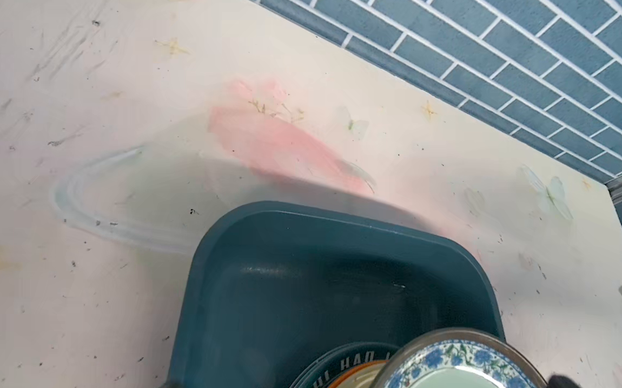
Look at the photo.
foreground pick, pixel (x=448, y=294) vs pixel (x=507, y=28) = pixel (x=448, y=294)
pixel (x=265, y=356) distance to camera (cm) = 28.0
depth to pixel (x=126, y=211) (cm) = 29.3
